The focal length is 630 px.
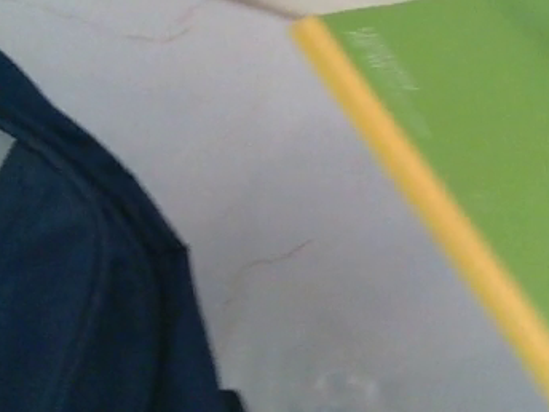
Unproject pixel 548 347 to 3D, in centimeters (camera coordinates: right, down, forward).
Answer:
(7.7, 4.0, 17.4)

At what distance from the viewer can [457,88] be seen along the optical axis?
0.722 feet

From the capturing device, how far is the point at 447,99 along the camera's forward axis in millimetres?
214

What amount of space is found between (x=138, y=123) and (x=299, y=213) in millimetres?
117

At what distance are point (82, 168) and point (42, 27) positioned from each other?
147 millimetres

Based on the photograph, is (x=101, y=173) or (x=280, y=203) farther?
(x=280, y=203)

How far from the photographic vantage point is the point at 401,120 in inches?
7.85

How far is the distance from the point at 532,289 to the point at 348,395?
194mm

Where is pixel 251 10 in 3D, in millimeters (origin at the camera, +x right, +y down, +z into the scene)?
(-18, -153, 505)

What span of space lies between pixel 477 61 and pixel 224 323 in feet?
0.599

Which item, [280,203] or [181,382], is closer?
[181,382]

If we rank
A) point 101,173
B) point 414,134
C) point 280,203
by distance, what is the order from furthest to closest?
point 280,203 → point 101,173 → point 414,134

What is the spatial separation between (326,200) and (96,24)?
186 mm

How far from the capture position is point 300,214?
41.3cm

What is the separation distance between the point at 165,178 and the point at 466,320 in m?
0.243

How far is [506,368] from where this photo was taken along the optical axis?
0.451 meters

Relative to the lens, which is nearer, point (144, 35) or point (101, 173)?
point (101, 173)

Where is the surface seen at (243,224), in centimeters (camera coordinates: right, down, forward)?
(-1.9, 1.2, 38.0)

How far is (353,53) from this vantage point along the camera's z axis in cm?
20.8

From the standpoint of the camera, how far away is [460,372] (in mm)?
418

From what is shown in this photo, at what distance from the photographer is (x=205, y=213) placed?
367 millimetres

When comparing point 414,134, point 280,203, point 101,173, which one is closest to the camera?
point 414,134

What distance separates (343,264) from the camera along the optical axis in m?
0.411
